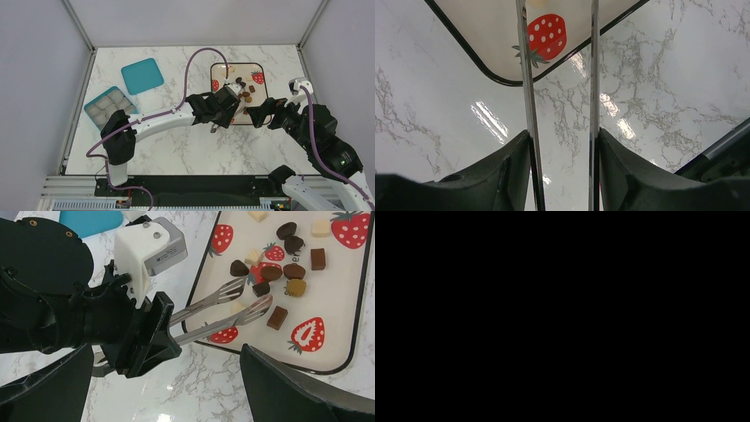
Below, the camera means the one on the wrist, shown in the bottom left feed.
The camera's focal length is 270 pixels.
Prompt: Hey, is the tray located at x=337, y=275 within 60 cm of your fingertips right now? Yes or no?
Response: Yes.

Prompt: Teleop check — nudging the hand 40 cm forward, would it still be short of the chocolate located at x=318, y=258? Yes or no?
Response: No.

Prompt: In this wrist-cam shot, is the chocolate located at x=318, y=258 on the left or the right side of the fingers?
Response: Right for the chocolate located at x=318, y=258.

